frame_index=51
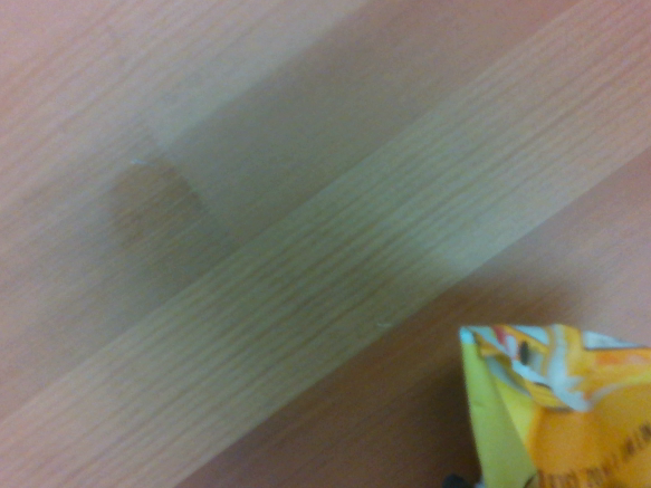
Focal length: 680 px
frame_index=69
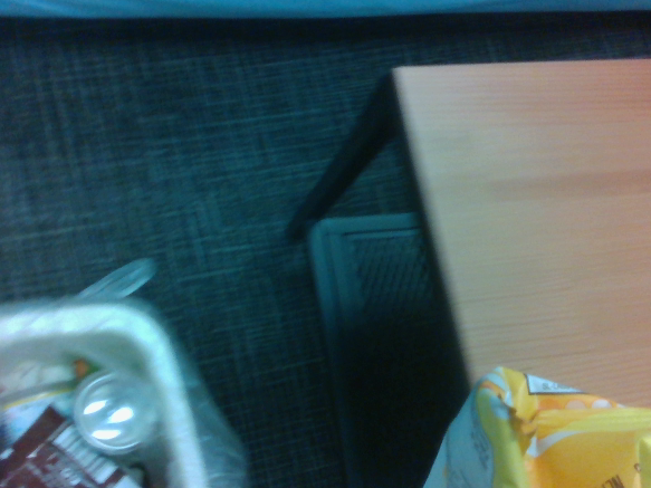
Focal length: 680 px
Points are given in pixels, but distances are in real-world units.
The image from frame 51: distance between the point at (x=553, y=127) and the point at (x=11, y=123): 156 mm
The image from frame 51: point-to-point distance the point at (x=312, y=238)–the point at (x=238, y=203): 24 mm
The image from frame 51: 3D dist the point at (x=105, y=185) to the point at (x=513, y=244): 123 mm
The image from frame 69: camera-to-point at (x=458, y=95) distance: 402 mm
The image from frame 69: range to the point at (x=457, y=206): 391 mm
